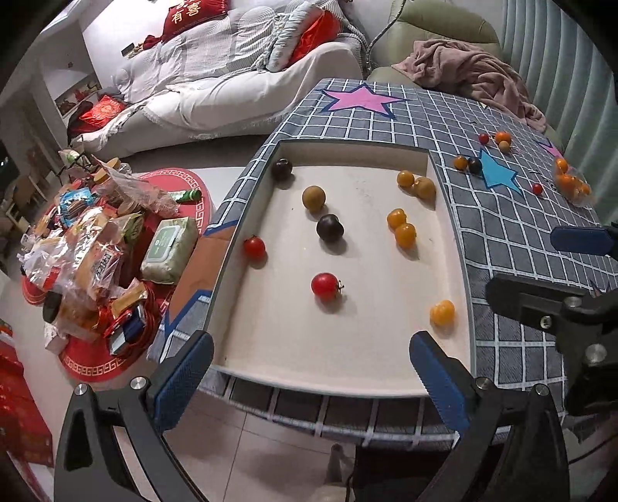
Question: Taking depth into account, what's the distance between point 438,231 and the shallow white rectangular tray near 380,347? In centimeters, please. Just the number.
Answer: 14.5

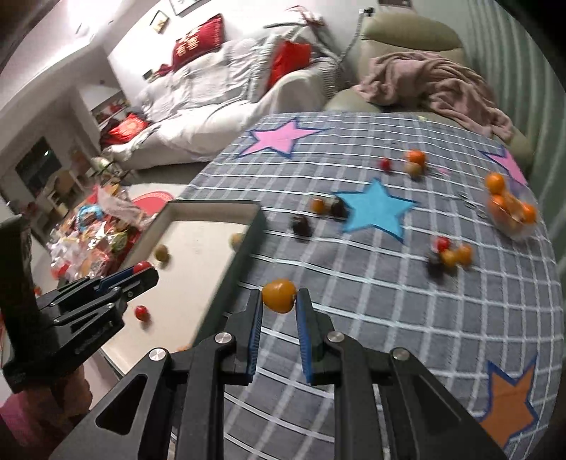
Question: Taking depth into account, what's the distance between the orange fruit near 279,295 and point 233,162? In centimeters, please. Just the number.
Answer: 43.0

